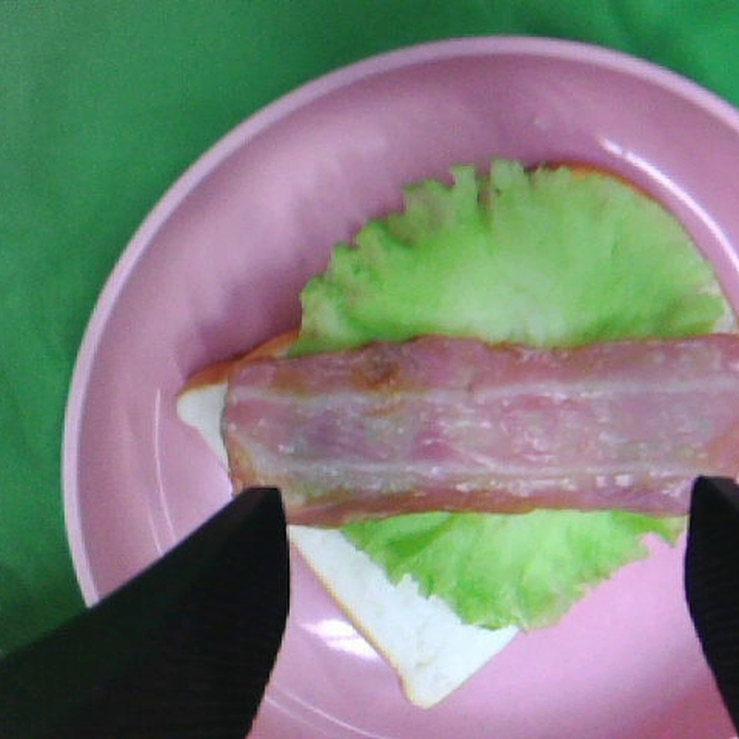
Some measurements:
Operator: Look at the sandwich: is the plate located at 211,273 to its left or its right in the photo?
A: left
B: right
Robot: A
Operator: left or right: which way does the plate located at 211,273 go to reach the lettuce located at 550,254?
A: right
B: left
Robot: A
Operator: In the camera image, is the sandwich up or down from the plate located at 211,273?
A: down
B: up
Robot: A
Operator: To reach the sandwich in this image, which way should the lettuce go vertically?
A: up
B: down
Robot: B
